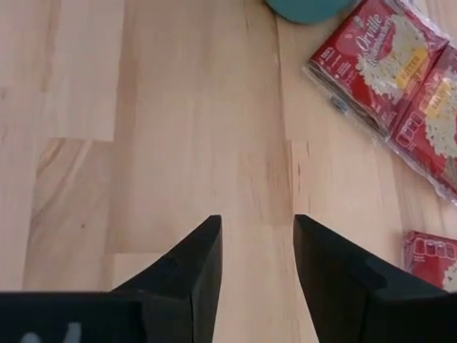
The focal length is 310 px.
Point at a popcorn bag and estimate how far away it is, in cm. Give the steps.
Pixel: (370, 65)
Edges: (337, 29), (418, 88)
Span in pixels = √((418 − 337)² + (88 − 29)²) = 100 px
Real span ≈ 10.2 cm
Depth = focal length × real span / span in pixels = 310 × 10.2 / 100 = 31.6 cm
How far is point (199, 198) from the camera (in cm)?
22.9
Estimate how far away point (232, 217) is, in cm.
23.3
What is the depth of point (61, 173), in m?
0.206
